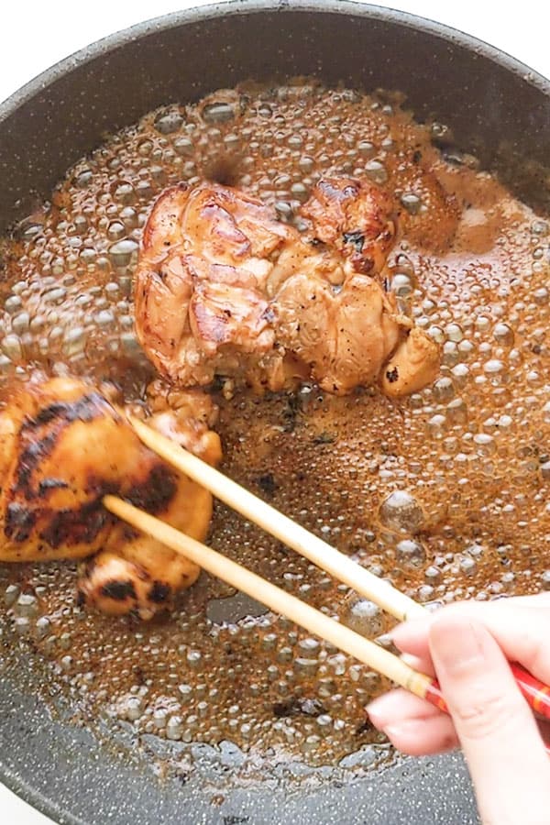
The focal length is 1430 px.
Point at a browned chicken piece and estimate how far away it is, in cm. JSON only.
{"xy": [268, 288], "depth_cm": 57.4}
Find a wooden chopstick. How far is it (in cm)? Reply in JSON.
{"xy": [274, 597], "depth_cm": 52.2}
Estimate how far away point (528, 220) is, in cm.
61.7
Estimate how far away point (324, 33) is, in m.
0.584
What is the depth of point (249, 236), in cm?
57.8
